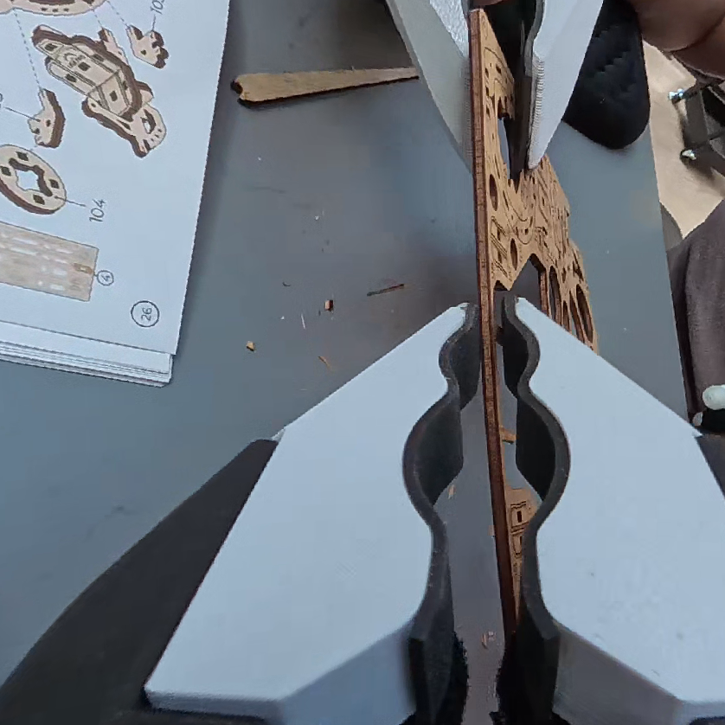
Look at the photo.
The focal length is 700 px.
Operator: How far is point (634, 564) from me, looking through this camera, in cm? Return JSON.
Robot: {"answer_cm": 7.2}
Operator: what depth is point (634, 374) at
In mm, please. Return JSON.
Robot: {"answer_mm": 320}
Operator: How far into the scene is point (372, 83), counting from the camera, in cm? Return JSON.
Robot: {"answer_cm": 25.5}
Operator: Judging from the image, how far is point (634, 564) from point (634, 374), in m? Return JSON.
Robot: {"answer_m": 0.270}
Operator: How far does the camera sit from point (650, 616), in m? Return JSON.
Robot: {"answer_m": 0.067}
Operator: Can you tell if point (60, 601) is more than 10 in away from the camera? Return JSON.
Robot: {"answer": false}
